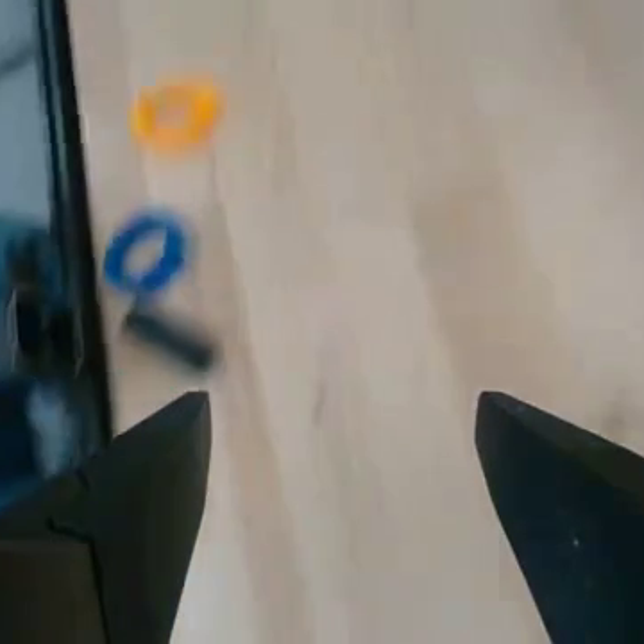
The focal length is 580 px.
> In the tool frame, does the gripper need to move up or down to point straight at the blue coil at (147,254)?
In the end effector's frame, the vertical direction toward the blue coil at (147,254) is down.
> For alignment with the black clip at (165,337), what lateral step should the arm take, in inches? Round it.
That's 3 inches to the left.
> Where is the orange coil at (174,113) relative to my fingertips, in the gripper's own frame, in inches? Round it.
It's 3 inches to the left, 2 inches up and 11 inches forward.
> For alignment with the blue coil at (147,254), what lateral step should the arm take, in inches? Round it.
That's 4 inches to the left.
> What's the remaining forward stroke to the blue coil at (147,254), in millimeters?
Roughly 234 millimeters ahead of the tips.
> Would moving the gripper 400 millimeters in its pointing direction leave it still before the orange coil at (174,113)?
No
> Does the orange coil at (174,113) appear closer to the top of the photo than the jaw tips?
Yes.
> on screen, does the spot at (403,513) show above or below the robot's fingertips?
In the photo, the spot at (403,513) is below the robot's fingertips.
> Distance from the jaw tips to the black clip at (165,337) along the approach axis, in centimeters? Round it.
Around 19 centimeters forward.
